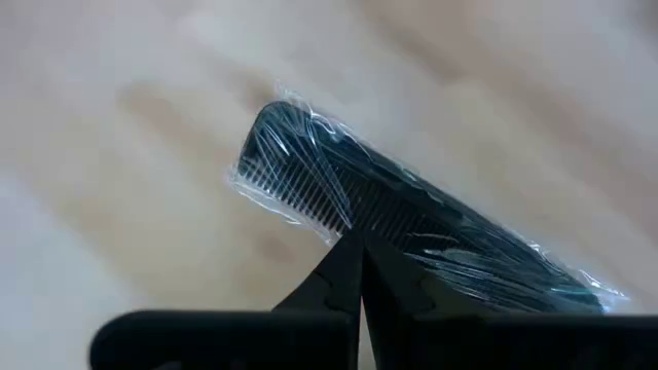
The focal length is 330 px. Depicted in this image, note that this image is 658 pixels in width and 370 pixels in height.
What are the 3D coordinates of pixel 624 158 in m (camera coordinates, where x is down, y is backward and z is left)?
(-0.009, -0.104, -0.093)

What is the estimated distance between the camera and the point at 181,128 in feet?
0.377

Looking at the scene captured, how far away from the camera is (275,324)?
1.36 inches

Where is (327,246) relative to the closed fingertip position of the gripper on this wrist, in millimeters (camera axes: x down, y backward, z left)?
(1, -1, 11)

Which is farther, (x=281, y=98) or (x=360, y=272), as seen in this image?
(x=281, y=98)

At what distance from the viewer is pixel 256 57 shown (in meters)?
0.113

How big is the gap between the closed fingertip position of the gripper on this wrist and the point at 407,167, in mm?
29

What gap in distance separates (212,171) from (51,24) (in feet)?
0.258

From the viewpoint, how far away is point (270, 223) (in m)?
0.112

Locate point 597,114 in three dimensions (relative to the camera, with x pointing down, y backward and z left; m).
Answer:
(-0.023, -0.105, -0.085)

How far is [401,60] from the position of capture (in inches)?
4.29

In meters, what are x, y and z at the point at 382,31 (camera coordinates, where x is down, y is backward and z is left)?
(-0.051, -0.109, -0.018)

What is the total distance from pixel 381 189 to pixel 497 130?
4.2 cm

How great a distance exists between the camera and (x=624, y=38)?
10.4 centimetres

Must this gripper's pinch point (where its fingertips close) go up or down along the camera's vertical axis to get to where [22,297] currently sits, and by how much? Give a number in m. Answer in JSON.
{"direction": "down", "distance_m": 0.022}

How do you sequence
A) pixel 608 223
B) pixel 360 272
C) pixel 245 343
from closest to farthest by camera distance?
pixel 245 343 < pixel 360 272 < pixel 608 223

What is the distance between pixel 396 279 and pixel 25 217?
0.133 m

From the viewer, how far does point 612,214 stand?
0.105m

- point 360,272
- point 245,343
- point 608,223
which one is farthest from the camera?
point 608,223

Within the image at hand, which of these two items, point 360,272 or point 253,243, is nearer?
point 360,272

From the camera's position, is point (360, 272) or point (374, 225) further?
point (374, 225)

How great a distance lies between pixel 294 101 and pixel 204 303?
7.6cm

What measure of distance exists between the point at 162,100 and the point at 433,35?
0.094m

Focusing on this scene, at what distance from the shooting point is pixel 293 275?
113mm

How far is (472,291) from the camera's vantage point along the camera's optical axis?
4.11 inches

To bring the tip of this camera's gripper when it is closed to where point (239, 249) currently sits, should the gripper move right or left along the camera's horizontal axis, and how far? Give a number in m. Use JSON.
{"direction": "left", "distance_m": 0.041}

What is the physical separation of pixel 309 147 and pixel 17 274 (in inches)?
4.57
